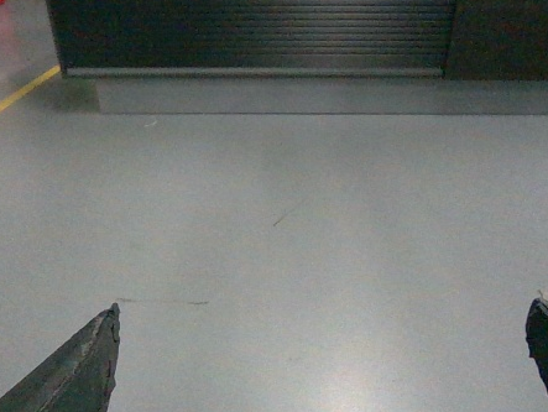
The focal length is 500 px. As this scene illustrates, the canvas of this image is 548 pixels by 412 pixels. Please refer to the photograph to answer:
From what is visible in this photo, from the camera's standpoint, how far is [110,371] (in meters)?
0.094

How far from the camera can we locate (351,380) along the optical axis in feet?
2.618

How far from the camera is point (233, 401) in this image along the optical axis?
76.8cm

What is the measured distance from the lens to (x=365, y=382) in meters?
0.792

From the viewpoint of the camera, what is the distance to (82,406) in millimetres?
82

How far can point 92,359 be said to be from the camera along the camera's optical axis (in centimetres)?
8.4

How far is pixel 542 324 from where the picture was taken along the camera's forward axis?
0.308 feet

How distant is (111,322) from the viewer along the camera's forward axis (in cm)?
9.9

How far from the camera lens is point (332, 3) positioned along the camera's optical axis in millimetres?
1666

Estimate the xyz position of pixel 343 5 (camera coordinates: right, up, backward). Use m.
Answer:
(0.230, 0.666, -1.668)
